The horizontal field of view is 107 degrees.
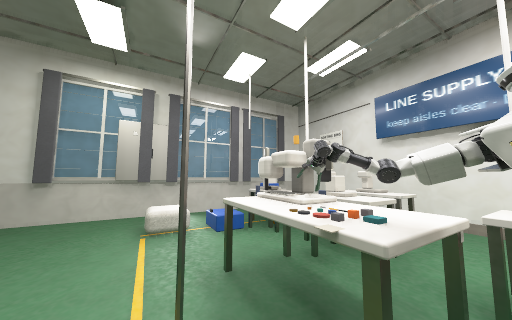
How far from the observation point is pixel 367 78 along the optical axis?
521.8 cm

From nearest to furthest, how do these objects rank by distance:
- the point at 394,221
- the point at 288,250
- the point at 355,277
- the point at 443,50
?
the point at 394,221 → the point at 355,277 → the point at 288,250 → the point at 443,50

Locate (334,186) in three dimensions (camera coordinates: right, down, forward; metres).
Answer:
(1.151, 0.388, 2.808)

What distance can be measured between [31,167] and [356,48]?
23.406 feet

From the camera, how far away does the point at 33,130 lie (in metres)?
3.946

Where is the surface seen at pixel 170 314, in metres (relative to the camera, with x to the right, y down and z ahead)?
(-0.620, 1.120, 1.388)

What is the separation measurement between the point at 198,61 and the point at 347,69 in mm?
3781

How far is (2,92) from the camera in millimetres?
3775

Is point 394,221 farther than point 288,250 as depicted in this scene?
No

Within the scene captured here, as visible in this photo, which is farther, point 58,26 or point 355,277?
point 58,26

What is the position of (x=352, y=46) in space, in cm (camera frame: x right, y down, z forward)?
(200.2, -235.5, 397.4)

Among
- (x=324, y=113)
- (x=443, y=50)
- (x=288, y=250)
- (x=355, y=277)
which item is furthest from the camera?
(x=324, y=113)

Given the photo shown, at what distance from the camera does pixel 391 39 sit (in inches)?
152.73

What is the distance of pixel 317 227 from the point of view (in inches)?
35.45

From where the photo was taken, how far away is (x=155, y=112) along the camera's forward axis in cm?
508.7

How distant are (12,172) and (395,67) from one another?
8564 mm

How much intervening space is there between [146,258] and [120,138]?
3383mm

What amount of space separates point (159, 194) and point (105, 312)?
3.837m

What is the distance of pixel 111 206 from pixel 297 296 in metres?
4.691

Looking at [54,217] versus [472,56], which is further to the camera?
[54,217]

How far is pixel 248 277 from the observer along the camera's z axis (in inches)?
74.94

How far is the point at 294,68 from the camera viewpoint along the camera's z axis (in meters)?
4.929

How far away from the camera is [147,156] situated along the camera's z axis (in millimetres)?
4762
